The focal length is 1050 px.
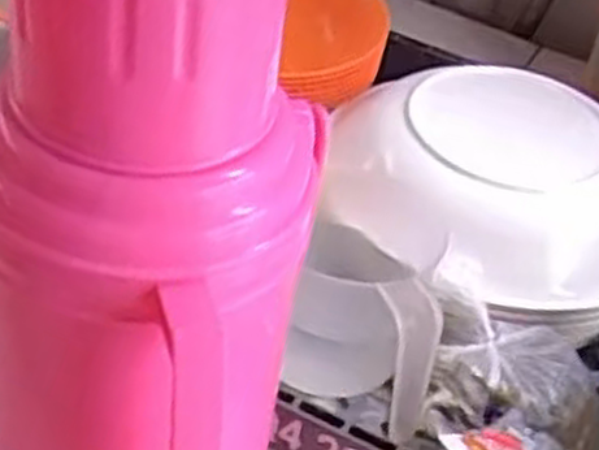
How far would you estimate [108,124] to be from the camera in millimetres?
372

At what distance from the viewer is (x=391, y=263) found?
2.399 ft

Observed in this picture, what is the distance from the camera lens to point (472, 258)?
0.719 metres

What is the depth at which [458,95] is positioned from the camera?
824 millimetres

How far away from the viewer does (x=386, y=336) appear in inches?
25.74

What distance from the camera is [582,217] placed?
0.739 meters

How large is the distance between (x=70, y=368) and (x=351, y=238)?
1.119 ft

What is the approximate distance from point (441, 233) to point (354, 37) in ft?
0.791

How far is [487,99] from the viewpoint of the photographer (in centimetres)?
81.8

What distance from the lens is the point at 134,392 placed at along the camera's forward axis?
0.422 m

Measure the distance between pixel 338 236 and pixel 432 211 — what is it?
6.9 cm

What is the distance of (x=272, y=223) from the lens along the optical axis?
425 mm

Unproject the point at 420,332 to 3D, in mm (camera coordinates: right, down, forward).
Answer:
(72, 64, 628)

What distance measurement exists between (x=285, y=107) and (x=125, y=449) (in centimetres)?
16.2

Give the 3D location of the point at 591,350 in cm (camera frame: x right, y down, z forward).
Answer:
(21.5, 9.2, 77.2)

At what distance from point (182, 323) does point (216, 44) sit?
0.342 ft

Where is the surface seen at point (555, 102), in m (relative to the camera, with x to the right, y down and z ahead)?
(0.202, -0.097, 0.834)
